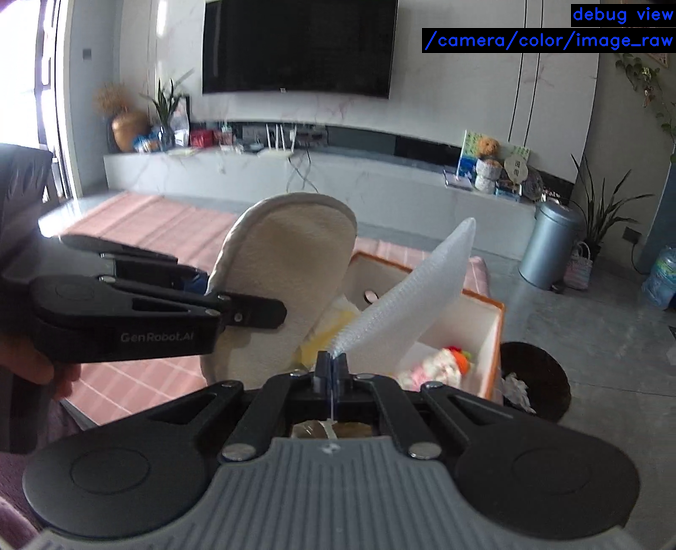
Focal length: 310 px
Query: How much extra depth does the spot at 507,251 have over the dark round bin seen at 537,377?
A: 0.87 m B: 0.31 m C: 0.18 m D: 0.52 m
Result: A
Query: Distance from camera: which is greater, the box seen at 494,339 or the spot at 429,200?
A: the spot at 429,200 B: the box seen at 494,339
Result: A
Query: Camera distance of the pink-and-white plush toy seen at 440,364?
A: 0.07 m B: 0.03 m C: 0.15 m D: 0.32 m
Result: D
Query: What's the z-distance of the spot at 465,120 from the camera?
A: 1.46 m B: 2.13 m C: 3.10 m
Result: A
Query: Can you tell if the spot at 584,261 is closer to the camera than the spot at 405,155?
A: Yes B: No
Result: A
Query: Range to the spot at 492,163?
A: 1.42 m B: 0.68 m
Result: A
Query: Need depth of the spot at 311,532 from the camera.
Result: 0.04 m
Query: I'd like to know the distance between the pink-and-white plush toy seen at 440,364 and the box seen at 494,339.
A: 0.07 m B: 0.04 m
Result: A
